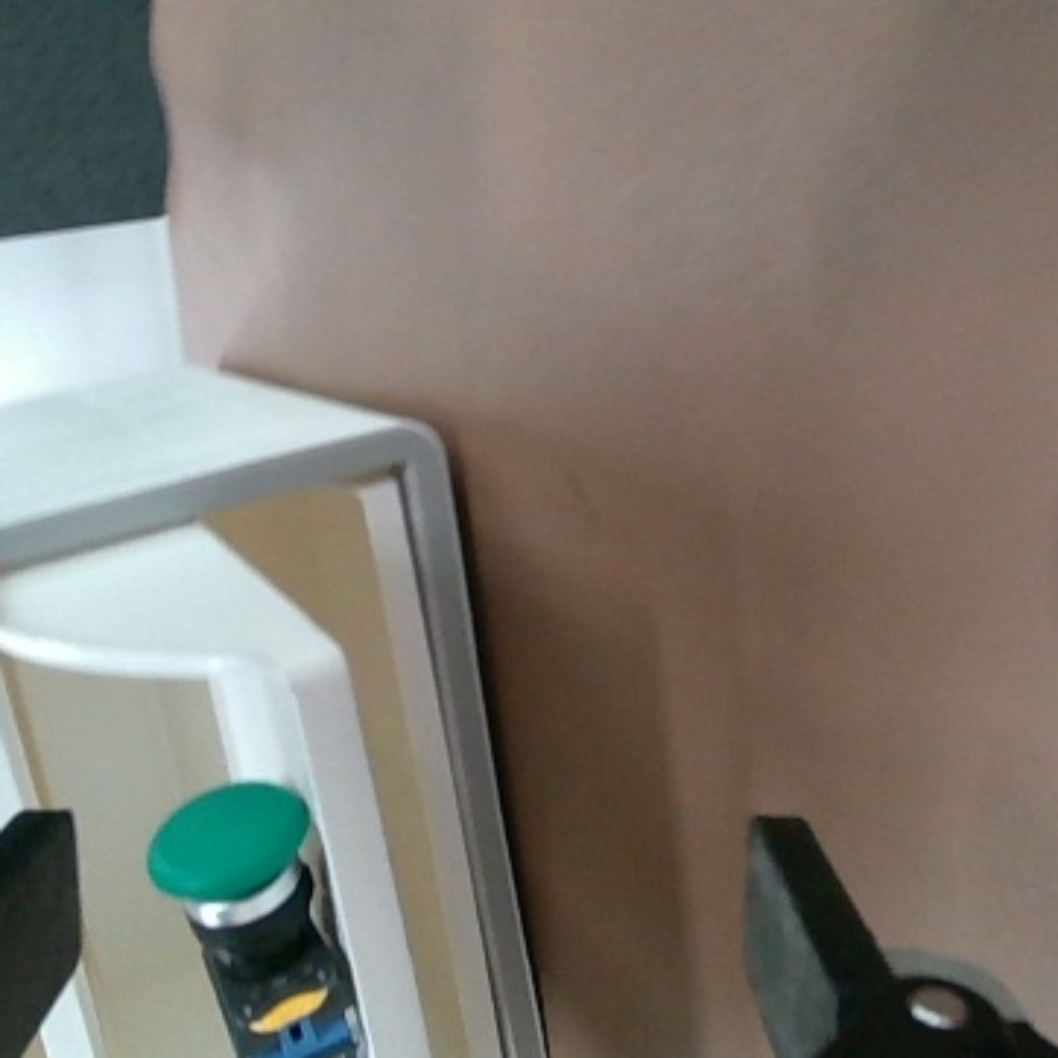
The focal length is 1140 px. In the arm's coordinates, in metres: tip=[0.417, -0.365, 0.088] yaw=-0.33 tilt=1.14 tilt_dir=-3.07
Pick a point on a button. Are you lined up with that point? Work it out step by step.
Button: at (244, 889)
Spot straight below the gripper: (895, 686)
Gap right in the image ≈ -0.086 m
Gap up in the image ≈ -0.081 m
Image right, in the arm's axes = (cos(yaw), sin(yaw)) = (cos(-0.33), sin(-0.33)) = (0.946, -0.324)
Image up, in the arm's axes = (-sin(yaw), cos(yaw)) = (0.324, 0.946)
Move = gap right · image right + gap up · image up = -0.086 · (0.946, -0.324) + (-0.081) · (0.324, 0.946) = (-0.108, -0.049) m
Target = tip + move = (0.417, -0.365) + (-0.108, -0.049) = (0.309, -0.414) m
Length of the move = √((-0.108)² + (-0.049)²) = 0.119 m
Lined up (within 0.02 m)? 0.119 ≥ 0.02, so no
